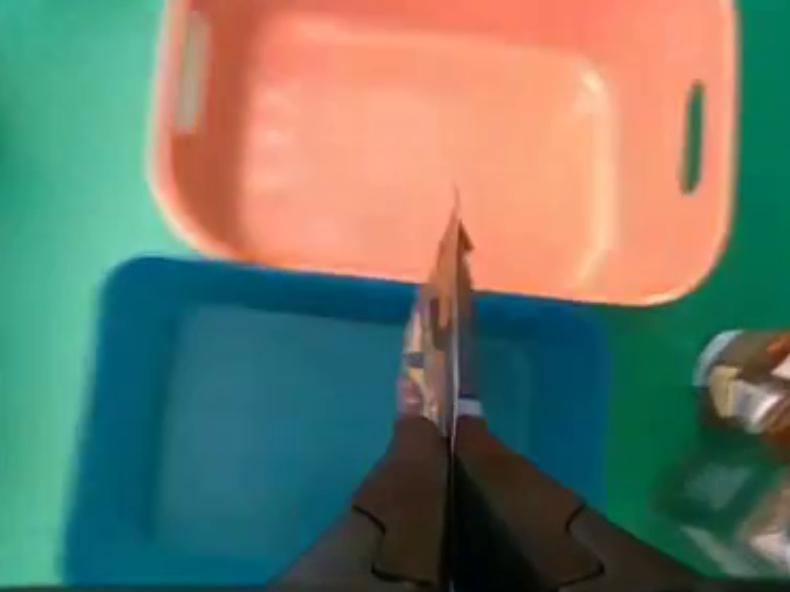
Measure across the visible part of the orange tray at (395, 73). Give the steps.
True size: about 21.3 cm
Opposite edges: (152, 123), (735, 123)
Size in the image = 735 - 152 = 583 px
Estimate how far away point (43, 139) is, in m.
0.314
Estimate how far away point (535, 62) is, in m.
0.334
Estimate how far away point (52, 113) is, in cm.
31.6
